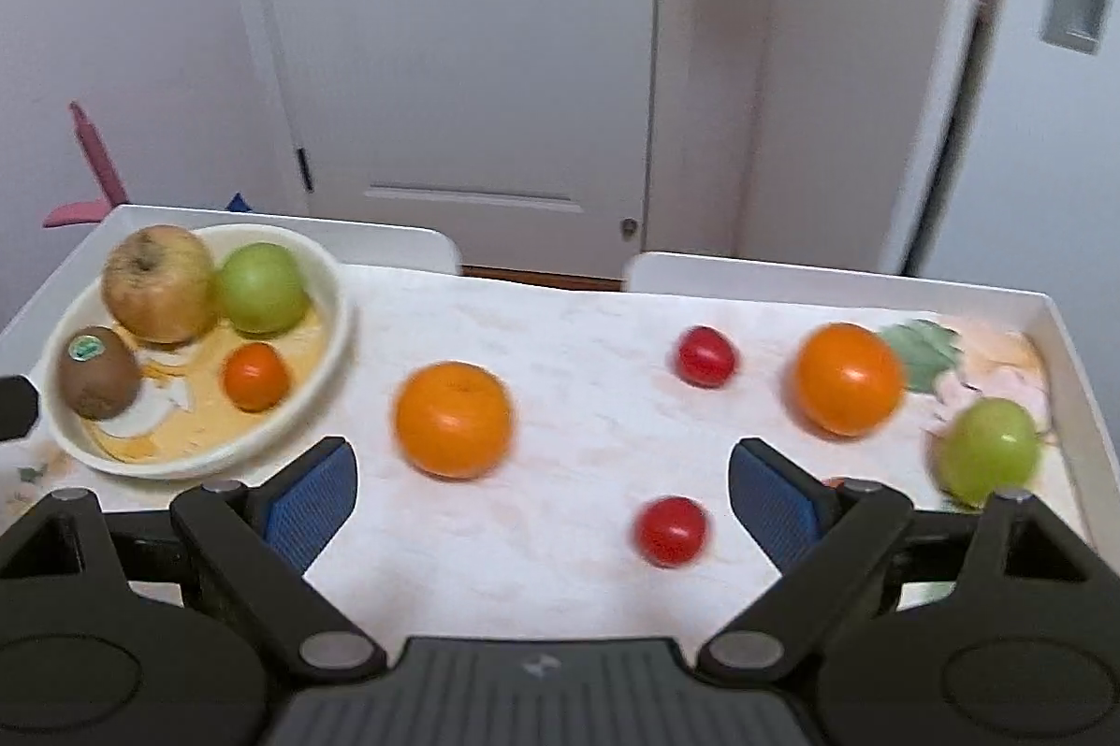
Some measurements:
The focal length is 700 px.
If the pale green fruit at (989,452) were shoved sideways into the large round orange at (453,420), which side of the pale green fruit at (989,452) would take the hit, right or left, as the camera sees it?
left

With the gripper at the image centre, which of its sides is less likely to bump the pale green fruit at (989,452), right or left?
left

